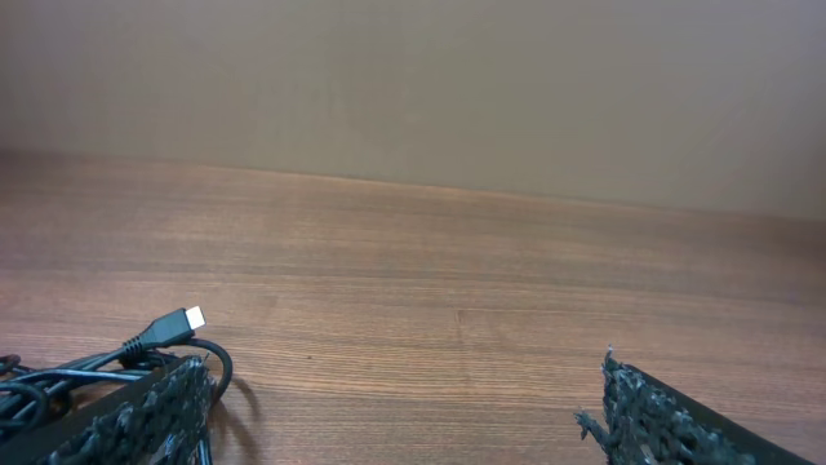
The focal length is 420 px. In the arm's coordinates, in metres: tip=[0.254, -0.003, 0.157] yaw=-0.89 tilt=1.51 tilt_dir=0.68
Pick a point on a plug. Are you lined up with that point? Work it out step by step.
Plug: at (192, 317)
Where the gripper would land if it went straight down: below the picture
Gap right in the picture ≈ -0.140 m
Gap up in the picture ≈ 0.155 m
Picture right, in the arm's axes = (cos(yaw), sin(yaw)) = (cos(-0.89), sin(-0.89)) = (0.629, -0.777)
Picture up, in the arm's axes = (-sin(yaw), cos(yaw)) = (0.777, 0.629)
Move = gap right · picture right + gap up · picture up = -0.140 · (0.629, -0.777) + 0.155 · (0.777, 0.629) = (0.032, 0.206) m
New position = tip + move = (0.254, -0.003) + (0.032, 0.206) = (0.286, 0.203) m
Length of the move = √(0.032² + 0.206²) = 0.208 m
Lined up (within 0.02 m)? 0.208 ≥ 0.02, so no
